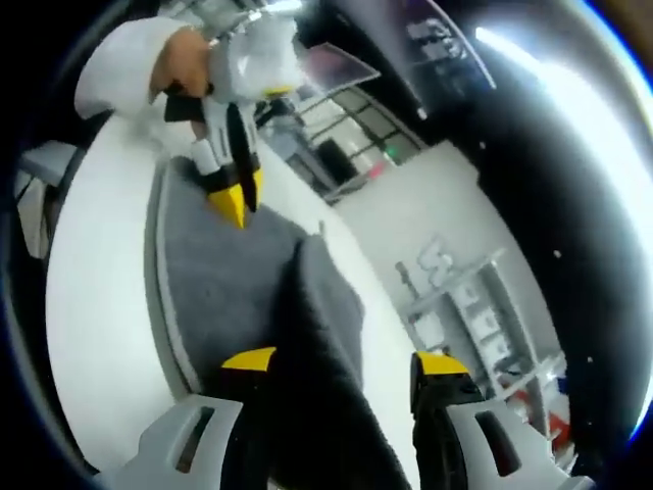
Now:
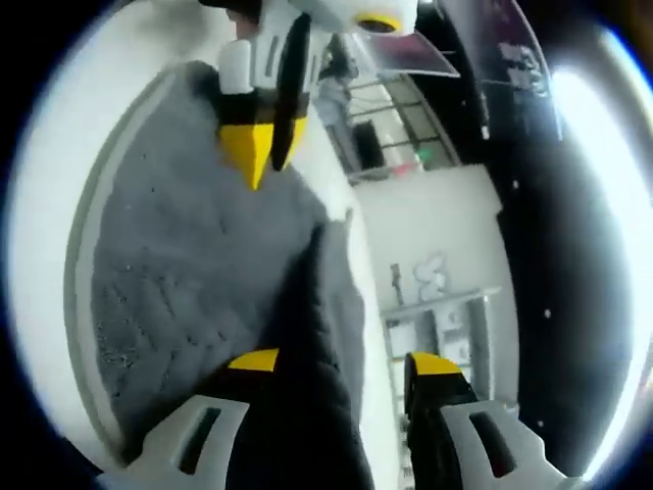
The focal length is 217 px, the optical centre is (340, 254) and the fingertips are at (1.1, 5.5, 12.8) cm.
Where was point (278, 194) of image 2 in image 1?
[260, 226]
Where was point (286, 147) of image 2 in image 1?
[254, 194]
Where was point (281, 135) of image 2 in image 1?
[247, 188]
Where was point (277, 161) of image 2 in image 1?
[251, 206]
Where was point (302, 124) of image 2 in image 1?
[259, 174]
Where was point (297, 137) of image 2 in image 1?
[259, 185]
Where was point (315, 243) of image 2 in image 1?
[298, 253]
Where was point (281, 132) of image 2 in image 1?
[246, 186]
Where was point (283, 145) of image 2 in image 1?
[251, 194]
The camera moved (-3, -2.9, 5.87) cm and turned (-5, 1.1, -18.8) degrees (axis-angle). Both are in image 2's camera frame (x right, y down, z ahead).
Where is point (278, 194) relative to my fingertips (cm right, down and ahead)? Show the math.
Same point in image 1: (260, 226)
Lens distortion: small
Without the rotation = (260, 226) rotated by (5, -1.1, 18.8) degrees = (270, 181)
Disparity in y = 181 - 194 = -13 px
Pixels from centre = 181 - 254 = -73 px
Depth = (focal length × move down - pixels from centre × move ahead) / disparity = (217 × (-2.9) - (-73) × 5.87) / (-13) = (-629.3 - (-428.51)) / (-13) = -200.79 / (-13) = 15.4 cm
Right of the camera ≈ -4.7 cm
Down from the camera ≈ -4.5 cm
From the fingertips = (right, down, depth) - fingertips = (-4.7, -4.5, 15.4) - (1.1, 5.5, 12.8) = (-5.8, -10.0, 2.6) cm
Between the fingers? no
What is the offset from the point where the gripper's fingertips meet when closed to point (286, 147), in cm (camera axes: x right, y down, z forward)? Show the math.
Same point in image 1: (254, 194)
Lens distortion: too large to triangulate
Estimated depth ≈ 14.3 cm
Right of the camera ≈ -4.0 cm
Down from the camera ≈ -7.9 cm
From the fingertips = (right, down, depth) - fingertips = (-4.0, -7.9, 14.3) - (1.1, 5.5, 12.8) = (-5.1, -13.4, 1.5) cm
Between the fingers? no
